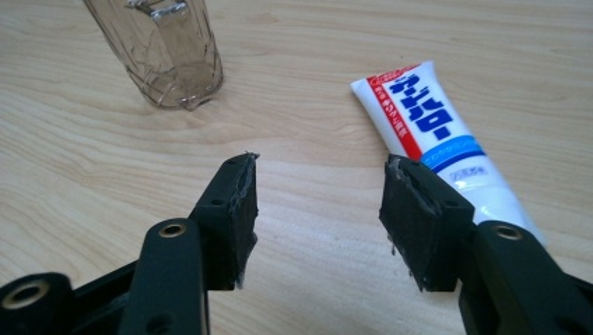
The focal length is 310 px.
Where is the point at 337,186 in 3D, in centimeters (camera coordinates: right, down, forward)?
(2.5, 1.2, 18.5)

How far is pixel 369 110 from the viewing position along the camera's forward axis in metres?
0.20

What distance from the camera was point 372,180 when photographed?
7.26 inches

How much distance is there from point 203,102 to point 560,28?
12.25 inches

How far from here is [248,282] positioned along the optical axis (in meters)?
0.15

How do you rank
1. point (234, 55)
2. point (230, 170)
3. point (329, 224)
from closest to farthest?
point (230, 170)
point (329, 224)
point (234, 55)

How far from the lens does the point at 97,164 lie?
8.64 inches

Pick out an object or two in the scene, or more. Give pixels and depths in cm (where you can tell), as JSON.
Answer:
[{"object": "white toothpaste tube", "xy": [420, 119], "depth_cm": 16.8}, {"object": "clear glass mug", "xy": [165, 53]}]

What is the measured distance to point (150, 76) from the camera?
0.710 feet

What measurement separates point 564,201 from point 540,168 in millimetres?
23

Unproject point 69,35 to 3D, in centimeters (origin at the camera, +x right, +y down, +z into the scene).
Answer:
(-27.2, -15.8, 36.2)

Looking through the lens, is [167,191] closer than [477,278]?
No

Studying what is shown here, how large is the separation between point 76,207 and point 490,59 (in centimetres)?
32.6

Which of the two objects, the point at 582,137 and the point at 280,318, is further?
the point at 582,137

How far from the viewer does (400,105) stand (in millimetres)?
184

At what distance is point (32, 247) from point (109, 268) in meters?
0.06

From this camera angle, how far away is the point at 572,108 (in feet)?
0.67

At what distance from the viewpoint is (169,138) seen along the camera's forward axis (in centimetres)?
22.7
